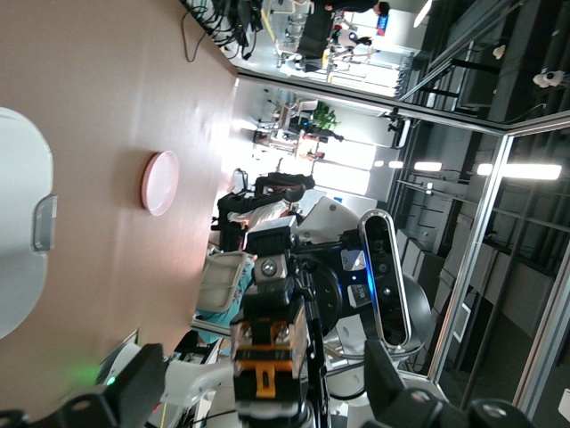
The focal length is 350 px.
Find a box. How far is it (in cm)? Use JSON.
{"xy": [18, 232], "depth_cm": 34.6}
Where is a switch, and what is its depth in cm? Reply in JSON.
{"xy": [265, 352], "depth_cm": 13.4}
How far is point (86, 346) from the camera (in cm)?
81.4
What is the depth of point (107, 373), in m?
0.944
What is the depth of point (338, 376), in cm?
53.6
